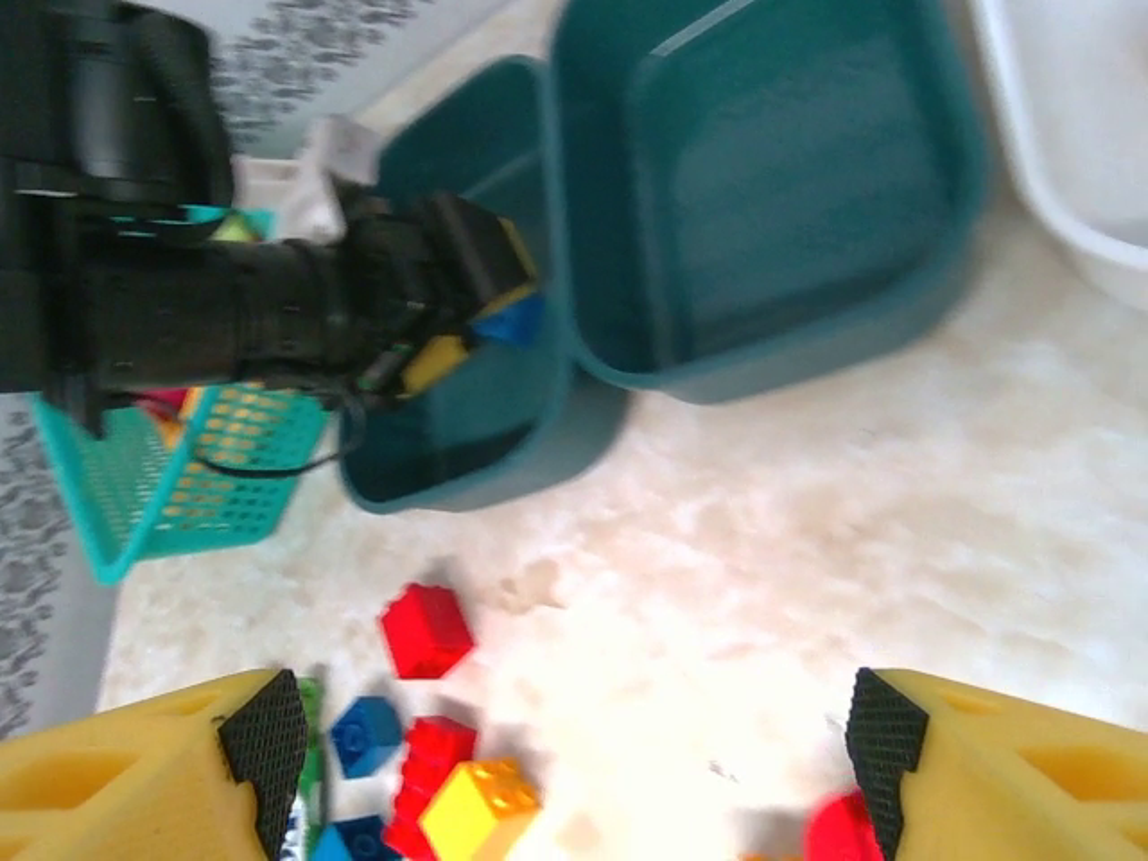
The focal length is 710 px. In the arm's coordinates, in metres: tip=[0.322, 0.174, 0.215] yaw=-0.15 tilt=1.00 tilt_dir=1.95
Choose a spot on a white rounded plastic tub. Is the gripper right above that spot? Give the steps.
White rounded plastic tub: pixel (1066, 61)
Spot straight below the gripper: (937, 699)
Error right in the image ≈ 0.086 m
Error up in the image ≈ 0.226 m
Image right, in the arm's axes = (cos(yaw), sin(yaw)) = (cos(-0.15), sin(-0.15)) = (0.989, -0.149)
Image up, in the arm's axes = (-sin(yaw), cos(yaw)) = (0.149, 0.989)
Move = error right · image right + error up · image up = 0.086 · (0.989, -0.149) + 0.226 · (0.149, 0.989) = (0.119, 0.211) m
Target = tip + move = (0.322, 0.174) + (0.119, 0.211) = (0.441, 0.385) m
Length of the move = √(0.119² + 0.211²) = 0.242 m
Lined up (within 0.02 m)? 0.242 ≥ 0.02, so no
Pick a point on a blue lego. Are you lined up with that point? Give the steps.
Blue lego: pixel (368, 730)
Spot straight below the gripper: (937, 699)
Error right in the image ≈ -0.279 m
Error up in the image ≈ -0.014 m
Image right, in the arm's axes = (cos(yaw), sin(yaw)) = (cos(-0.15), sin(-0.15)) = (0.989, -0.149)
Image up, in the arm's axes = (-sin(yaw), cos(yaw)) = (0.149, 0.989)
Move = error right · image right + error up · image up = -0.279 · (0.989, -0.149) + (-0.014) · (0.149, 0.989) = (-0.278, 0.028) m
Target = tip + move = (0.322, 0.174) + (-0.278, 0.028) = (0.044, 0.202) m
Length of the move = √((-0.278)² + 0.028²) = 0.279 m
Lined up (within 0.02 m)? 0.279 ≥ 0.02, so no
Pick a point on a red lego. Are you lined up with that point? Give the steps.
Red lego: pixel (424, 628)
Spot straight below the gripper: (937, 699)
Error right in the image ≈ -0.229 m
Error up in the image ≈ 0.036 m
Image right, in the arm's axes = (cos(yaw), sin(yaw)) = (cos(-0.15), sin(-0.15)) = (0.989, -0.149)
Image up, in the arm's axes = (-sin(yaw), cos(yaw)) = (0.149, 0.989)
Move = error right · image right + error up · image up = -0.229 · (0.989, -0.149) + 0.036 · (0.149, 0.989) = (-0.221, 0.070) m
Target = tip + move = (0.322, 0.174) + (-0.221, 0.070) = (0.101, 0.244) m
Length of the move = √((-0.221)² + 0.070²) = 0.232 m
Lined up (within 0.02 m)? 0.232 ≥ 0.02, so no
